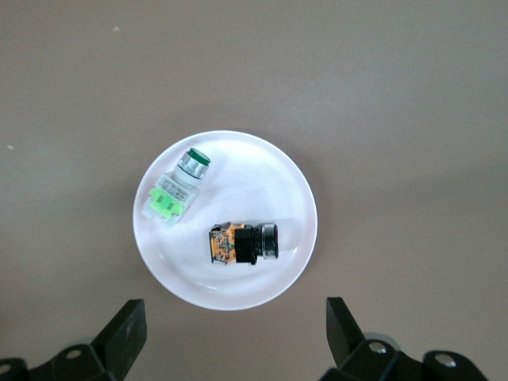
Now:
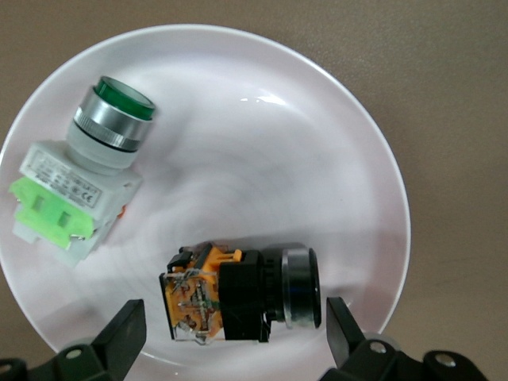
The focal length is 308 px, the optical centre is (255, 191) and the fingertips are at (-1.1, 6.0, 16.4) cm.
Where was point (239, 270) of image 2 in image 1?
[243, 231]
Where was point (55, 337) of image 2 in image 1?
[153, 267]
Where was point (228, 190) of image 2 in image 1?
[238, 197]
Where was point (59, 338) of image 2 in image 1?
[155, 268]
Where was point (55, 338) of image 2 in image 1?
[153, 267]
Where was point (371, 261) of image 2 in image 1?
[301, 232]
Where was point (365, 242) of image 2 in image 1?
[299, 223]
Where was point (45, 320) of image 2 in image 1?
[150, 257]
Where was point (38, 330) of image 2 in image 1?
[147, 262]
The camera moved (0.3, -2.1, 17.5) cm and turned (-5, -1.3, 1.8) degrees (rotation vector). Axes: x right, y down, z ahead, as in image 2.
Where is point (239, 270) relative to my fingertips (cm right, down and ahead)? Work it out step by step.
Match in image 1: (243, 231)
Lens distortion: small
Without the rotation = (243, 231) rotated by (5, 1.3, -1.8) degrees = (251, 204)
Parallax in y = 204 - 270 = -66 px
Pixels from centre = 204 - 191 = 13 px
Depth = (focal length · move down - pixels from centre · move ahead) / parallax = (308 · (-2.1) - 13 · 17.5) / (-66) = (-646.8 - 227.5) / (-66) = -874.3 / (-66) = 13.2 cm
Right of the camera = (x - centre x) · depth / focal length = (239 - 255) · 13.2 / 308 = -0.7 cm
Down from the camera = (y - centre y) · depth / focal length = (270 - 191) · 13.2 / 308 = 3.4 cm
From the fingertips = (right, down, depth) - fingertips = (-0.7, 3.4, 13.2) - (-1.1, 6.0, 16.4) = (0.4, -2.6, -3.2) cm
Between the fingers? no
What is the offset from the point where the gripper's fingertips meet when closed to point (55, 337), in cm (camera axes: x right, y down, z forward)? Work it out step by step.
Match in image 1: (153, 267)
Lens distortion: small
Without the rotation = (153, 267) rotated by (5, 1.3, -1.8) degrees = (164, 242)
Parallax in x = 164 - 55 = 109 px
Pixels from centre = 164 - 255 = -91 px
Depth = (focal length · move right - pixels from centre · move ahead) / parallax = (308 · 0.3 - (-91) · 17.5) / 109 = (92.4 - (-1592.5)) / 109 = 1684.9 / 109 = 15.5 cm
Right of the camera = (x - centre x) · depth / focal length = (55 - 255) · 15.5 / 308 = -10.1 cm
Down from the camera = (y - centre y) · depth / focal length = (337 - 191) · 15.5 / 308 = 7.3 cm
From the fingertips = (right, down, depth) - fingertips = (-10.1, 7.3, 15.5) - (-1.1, 6.0, 16.4) = (-9.0, 1.3, -0.9) cm
Between the fingers? no
